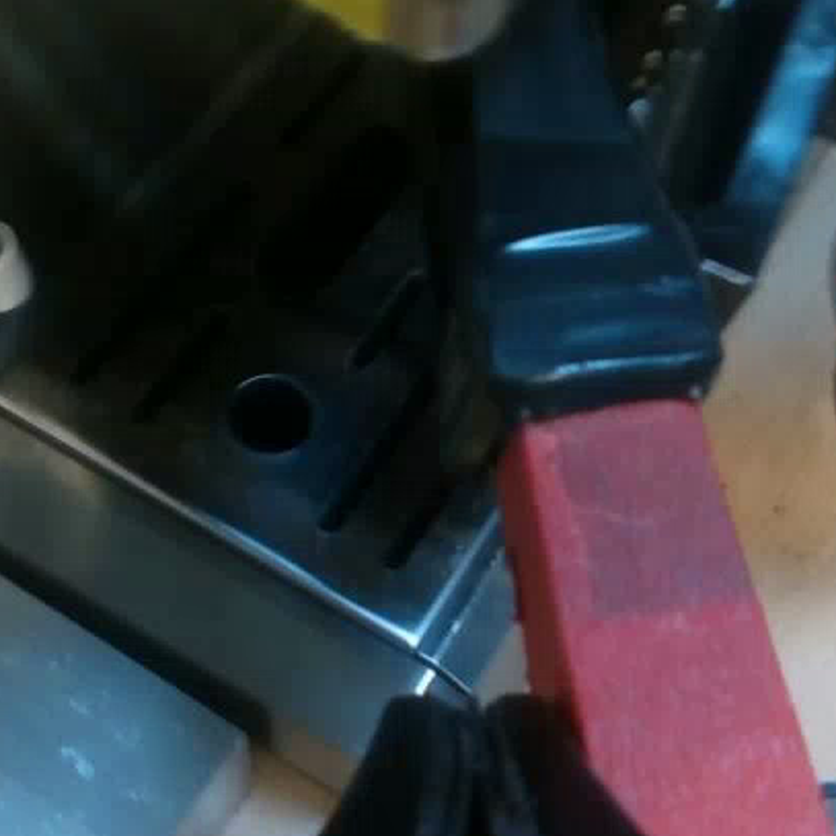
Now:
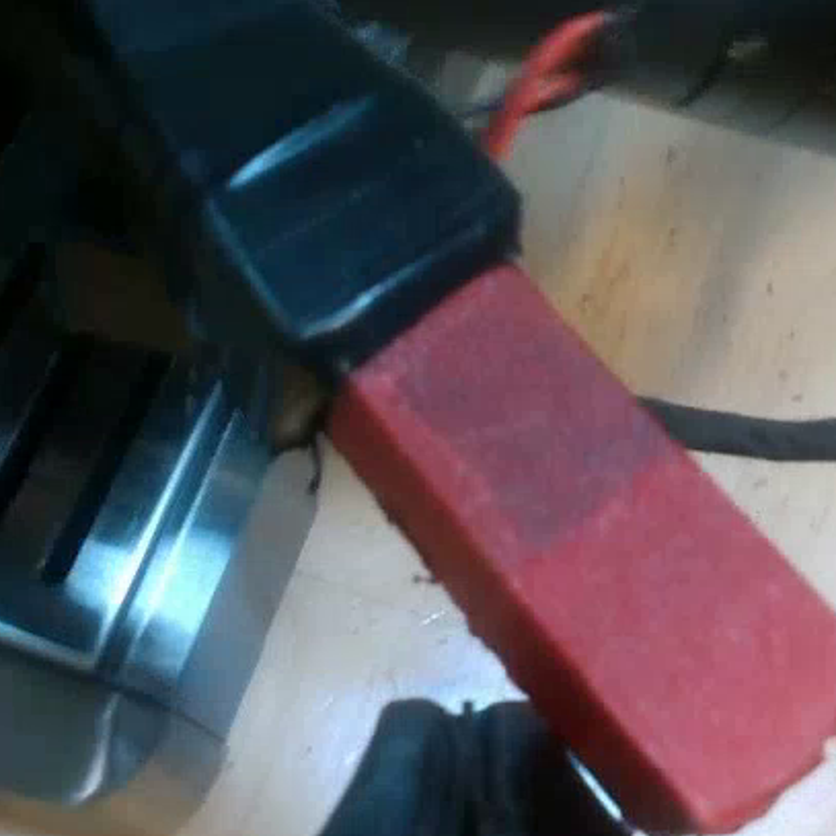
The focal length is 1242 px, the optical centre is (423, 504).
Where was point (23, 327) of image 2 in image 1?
[392, 352]
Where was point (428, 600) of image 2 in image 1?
hidden
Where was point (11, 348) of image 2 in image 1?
[380, 367]
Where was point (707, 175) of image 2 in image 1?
out of view
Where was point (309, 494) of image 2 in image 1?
hidden
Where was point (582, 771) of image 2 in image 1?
on the gripper
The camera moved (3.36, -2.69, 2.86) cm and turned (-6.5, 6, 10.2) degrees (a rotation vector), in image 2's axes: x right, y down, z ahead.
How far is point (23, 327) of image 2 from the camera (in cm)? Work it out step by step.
In image 1: (392, 352)
Lens distortion: small
With the camera's turn undone = (392, 352) rotated by (6.5, -6, -10.2) degrees = (219, 225)
Shift in x = 219 − 23 = 196 px
Pixels from centre = 219 − 423 = -204 px
Depth = (focal length × move right − pixels from centre × move ahead) ÷ shift = (1242 × 3.36 − (-204) × 2.86) ÷ 196 = (4173.12 − (-583.44)) ÷ 196 = 4756.56 ÷ 196 = 24.3 cm
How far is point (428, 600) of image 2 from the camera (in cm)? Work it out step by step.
In image 1: hidden, so can't triangulate
Depth ≈ 29.8 cm
